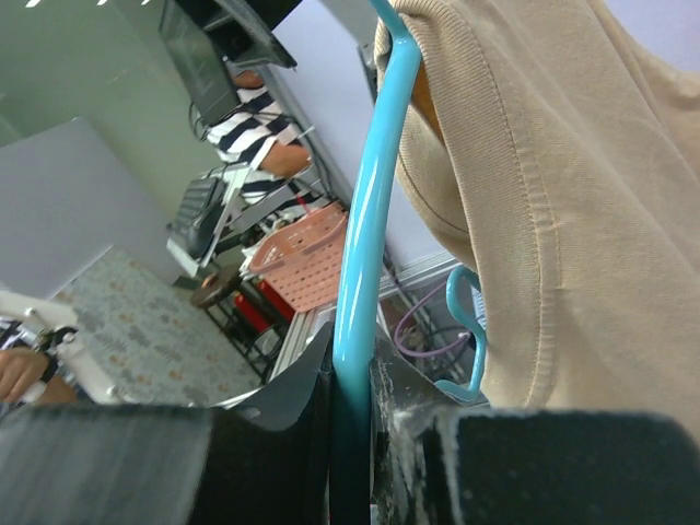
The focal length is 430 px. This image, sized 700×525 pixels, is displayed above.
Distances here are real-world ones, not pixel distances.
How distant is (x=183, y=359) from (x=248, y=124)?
1.73 meters

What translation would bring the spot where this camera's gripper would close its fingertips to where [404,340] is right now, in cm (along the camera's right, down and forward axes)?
(9.5, 11.9, 65.6)

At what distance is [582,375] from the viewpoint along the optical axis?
166 millimetres

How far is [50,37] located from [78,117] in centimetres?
36.3

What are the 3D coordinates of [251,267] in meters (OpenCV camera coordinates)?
(-0.246, 0.000, 1.023)

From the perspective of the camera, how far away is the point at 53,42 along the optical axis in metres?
2.03

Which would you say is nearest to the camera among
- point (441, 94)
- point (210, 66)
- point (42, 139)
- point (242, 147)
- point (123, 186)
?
point (441, 94)

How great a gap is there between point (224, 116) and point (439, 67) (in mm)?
688

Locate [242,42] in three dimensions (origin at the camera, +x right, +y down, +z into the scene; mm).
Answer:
(-58, -118, 222)

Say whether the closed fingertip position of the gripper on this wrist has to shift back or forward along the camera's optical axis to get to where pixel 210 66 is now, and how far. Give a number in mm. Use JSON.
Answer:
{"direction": "forward", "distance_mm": 534}

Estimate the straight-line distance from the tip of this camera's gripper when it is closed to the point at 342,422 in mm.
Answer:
54

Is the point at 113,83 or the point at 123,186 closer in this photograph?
the point at 113,83

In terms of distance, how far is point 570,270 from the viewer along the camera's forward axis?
0.16 metres

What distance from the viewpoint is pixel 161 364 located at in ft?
6.74

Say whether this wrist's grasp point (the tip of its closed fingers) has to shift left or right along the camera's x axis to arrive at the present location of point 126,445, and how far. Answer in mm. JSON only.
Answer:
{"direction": "left", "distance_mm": 17}

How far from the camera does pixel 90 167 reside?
7.060ft

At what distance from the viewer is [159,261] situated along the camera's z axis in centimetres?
231.9

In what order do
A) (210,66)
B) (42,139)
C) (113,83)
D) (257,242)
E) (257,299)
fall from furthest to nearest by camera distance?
(257,299) → (113,83) → (42,139) → (257,242) → (210,66)

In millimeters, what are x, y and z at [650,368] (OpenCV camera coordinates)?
(114, 39, 163)

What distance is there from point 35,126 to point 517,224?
2744 millimetres

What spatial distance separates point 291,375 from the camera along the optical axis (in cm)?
9.2

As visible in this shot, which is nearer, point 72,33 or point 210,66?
point 210,66

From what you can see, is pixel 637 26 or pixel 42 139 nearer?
pixel 637 26

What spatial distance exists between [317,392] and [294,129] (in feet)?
2.66

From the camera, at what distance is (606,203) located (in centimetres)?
16.3

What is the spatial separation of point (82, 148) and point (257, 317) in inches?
52.38

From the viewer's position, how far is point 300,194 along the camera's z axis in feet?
2.93
